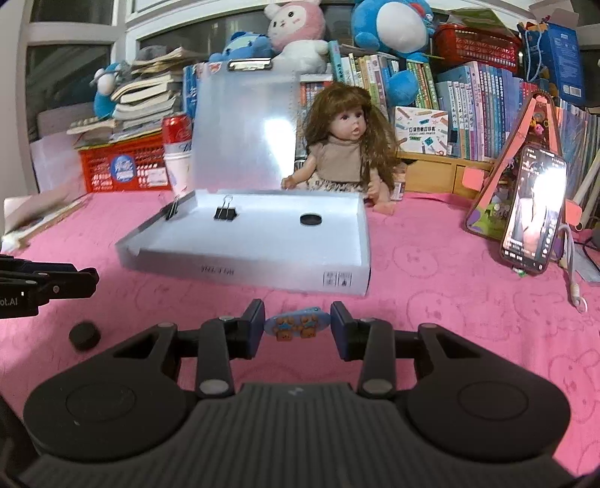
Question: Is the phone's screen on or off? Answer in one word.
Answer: On

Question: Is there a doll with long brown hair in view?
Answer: Yes, a doll with long brown hair is sitting behind the white tray.

Question: Range to pixel x=357, y=206?
Answer: 17.9 in

Question: Calculate the distance from pixel x=68, y=184 to the phone at x=534, y=210.
Answer: 41.7 in

Question: What depth does the camera see the phone at x=534, y=210 at?
Answer: 10.7 in

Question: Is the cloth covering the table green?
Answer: No, the cloth on the table is pink.

